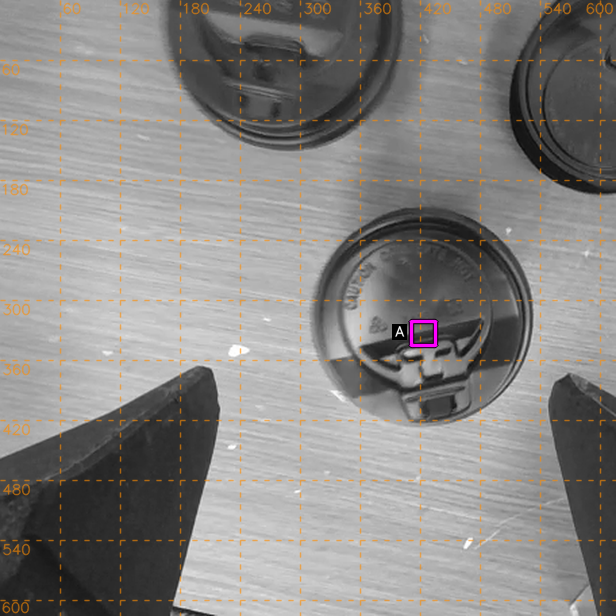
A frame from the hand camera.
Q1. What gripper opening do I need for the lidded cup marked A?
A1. 87 millimetres

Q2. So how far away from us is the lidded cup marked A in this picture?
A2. 230 millimetres

